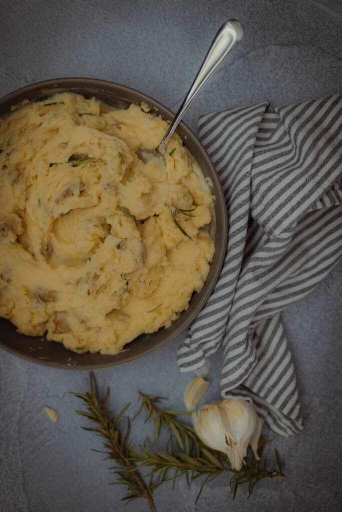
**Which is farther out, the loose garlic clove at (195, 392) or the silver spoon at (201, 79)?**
the loose garlic clove

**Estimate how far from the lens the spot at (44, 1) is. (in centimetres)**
roughly 56.8 cm

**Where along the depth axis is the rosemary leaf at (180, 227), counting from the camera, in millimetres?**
roughly 503 mm

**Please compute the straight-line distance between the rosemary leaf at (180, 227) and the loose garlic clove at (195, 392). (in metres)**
roughly 0.169 m

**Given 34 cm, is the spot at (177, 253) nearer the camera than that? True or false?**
false

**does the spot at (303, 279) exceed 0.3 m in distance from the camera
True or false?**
true

